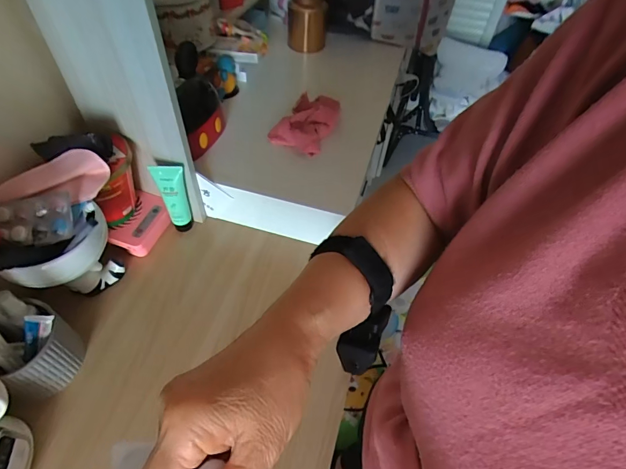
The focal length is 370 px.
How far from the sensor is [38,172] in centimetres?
50.5

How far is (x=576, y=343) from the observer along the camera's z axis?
0.569ft

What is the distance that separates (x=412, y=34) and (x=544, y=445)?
103.3 cm

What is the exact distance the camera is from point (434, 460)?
0.242 m

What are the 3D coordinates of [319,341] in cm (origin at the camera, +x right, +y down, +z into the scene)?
(0.4, 6.7, 23.1)

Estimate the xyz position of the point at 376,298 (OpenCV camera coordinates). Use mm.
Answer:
(47, 48, 276)

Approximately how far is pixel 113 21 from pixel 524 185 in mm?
476

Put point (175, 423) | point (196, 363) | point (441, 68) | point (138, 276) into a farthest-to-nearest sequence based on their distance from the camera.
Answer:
1. point (441, 68)
2. point (138, 276)
3. point (196, 363)
4. point (175, 423)

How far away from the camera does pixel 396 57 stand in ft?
3.350

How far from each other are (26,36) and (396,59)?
32.83 inches

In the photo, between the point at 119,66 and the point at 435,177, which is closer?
the point at 435,177

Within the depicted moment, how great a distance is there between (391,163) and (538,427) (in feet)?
5.617

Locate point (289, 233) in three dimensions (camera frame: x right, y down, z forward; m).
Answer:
(-0.043, -0.002, 0.678)

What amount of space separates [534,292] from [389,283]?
0.104 meters

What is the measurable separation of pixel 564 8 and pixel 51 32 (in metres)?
2.173

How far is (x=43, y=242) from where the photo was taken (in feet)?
1.568

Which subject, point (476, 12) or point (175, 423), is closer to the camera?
point (175, 423)

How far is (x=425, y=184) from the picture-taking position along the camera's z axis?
0.303 meters

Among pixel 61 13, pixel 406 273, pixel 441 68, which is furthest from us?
pixel 441 68

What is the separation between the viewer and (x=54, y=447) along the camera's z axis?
45.6cm

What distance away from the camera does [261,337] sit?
21.9 centimetres

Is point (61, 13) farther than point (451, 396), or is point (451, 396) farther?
point (61, 13)

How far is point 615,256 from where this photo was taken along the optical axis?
0.164 metres
